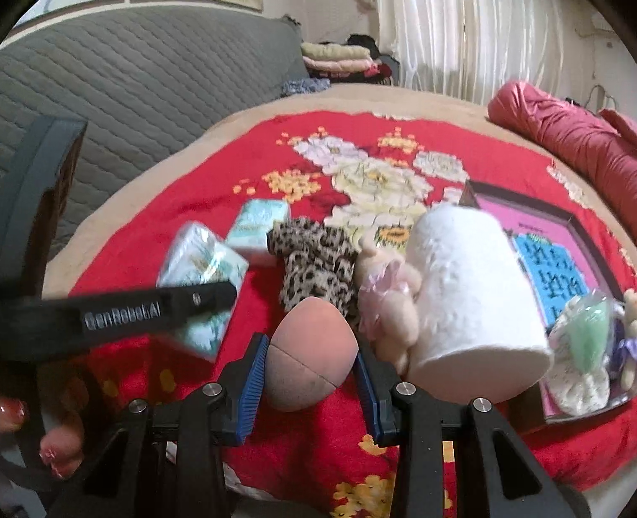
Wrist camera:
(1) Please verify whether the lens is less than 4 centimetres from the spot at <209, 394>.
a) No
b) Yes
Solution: a)
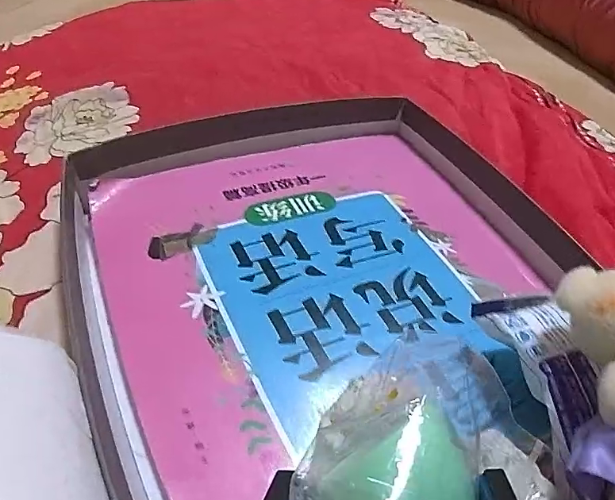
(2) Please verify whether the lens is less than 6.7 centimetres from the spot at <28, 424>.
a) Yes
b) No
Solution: b)
